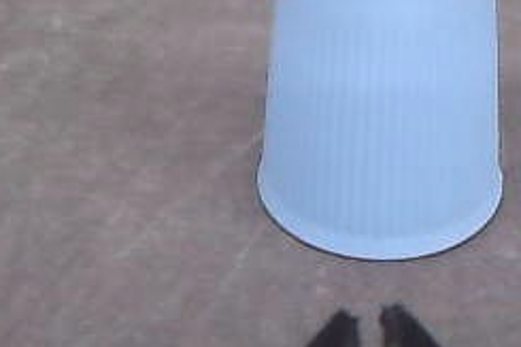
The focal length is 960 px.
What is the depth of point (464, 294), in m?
0.28
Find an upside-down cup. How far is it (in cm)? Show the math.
Position in the image: (383, 50)
Opposite edges: (269, 51), (496, 51)
Apparent size = 496 - 269 = 227 px
True size ≈ 6.8 cm
Depth = focal length · true size / apparent size = 960 · 6.8 / 227 = 28.8 cm
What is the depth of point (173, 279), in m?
0.29
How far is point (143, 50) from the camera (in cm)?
39.8
